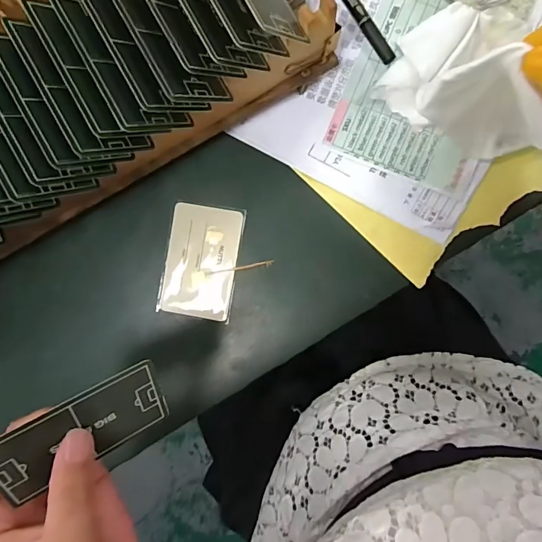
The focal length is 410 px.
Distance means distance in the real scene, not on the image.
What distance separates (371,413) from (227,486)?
7.68 inches

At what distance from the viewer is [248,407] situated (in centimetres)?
45.6

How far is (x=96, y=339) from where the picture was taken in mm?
324

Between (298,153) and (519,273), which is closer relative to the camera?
(298,153)

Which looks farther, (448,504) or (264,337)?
(264,337)

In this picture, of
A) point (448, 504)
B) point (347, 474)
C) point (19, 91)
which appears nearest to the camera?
point (19, 91)

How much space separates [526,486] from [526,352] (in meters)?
0.939

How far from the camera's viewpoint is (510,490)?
22.8 centimetres

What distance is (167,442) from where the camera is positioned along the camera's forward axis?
1144 mm

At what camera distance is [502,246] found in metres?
1.012

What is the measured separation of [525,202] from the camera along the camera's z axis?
0.965ft

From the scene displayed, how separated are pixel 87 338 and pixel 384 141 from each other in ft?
0.893

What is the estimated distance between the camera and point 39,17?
8.15 inches

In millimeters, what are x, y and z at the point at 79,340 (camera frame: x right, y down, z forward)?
(-149, 54, 324)

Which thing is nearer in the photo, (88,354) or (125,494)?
(88,354)

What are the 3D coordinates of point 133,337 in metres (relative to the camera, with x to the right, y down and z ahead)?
(-0.107, 0.051, 0.323)

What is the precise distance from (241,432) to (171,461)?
2.621 feet

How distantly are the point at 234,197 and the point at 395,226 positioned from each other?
4.83 inches

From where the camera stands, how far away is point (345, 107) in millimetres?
300

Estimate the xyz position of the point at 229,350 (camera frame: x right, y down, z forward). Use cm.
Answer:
(-3.2, 6.1, 32.2)

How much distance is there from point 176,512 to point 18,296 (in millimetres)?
1032

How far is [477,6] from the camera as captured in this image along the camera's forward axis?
265 mm

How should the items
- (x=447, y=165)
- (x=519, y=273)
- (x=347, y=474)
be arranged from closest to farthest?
1. (x=447, y=165)
2. (x=347, y=474)
3. (x=519, y=273)
